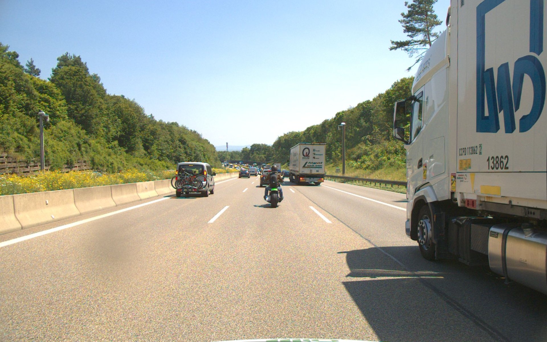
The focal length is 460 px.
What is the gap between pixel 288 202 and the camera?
2182cm

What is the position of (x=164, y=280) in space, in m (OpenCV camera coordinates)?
(-1.57, 1.48, 6.37)

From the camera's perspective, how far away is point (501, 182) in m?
5.38

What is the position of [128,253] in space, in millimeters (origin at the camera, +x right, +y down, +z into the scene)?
(-2719, 1482, 8353)

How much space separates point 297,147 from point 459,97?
136ft

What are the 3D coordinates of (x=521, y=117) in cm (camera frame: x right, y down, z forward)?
(265, -53, 500)

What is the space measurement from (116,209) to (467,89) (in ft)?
46.4

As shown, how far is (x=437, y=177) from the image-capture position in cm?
754

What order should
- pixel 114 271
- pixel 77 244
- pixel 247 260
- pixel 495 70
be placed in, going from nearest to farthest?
pixel 495 70
pixel 114 271
pixel 247 260
pixel 77 244

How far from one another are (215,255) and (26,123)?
5886 cm

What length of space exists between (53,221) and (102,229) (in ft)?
7.23

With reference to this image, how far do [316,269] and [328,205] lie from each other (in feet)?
41.6

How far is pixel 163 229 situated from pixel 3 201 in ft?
12.2

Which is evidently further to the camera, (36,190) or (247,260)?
(36,190)

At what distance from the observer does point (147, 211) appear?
55.5 ft

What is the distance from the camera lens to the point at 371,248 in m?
9.01

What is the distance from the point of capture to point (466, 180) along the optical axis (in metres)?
6.47

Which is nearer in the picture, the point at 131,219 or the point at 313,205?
the point at 131,219

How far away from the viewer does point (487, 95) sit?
226 inches

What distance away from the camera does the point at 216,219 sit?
14269 mm

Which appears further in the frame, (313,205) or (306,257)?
(313,205)

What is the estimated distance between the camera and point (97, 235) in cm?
1060

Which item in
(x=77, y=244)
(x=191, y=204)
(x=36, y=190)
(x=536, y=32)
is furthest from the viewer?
(x=191, y=204)
